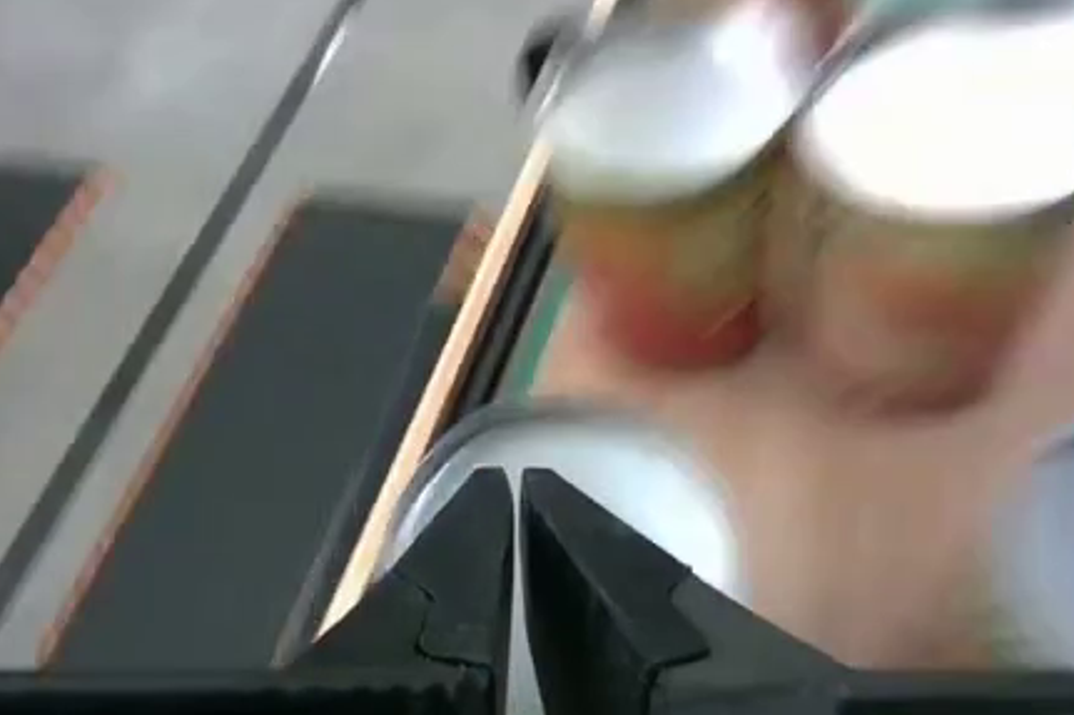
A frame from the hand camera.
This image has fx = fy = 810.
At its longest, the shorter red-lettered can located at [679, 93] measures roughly 98 millimetres.
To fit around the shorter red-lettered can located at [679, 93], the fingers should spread 57 millimetres.
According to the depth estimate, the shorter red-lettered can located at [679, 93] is 209 millimetres from the camera.
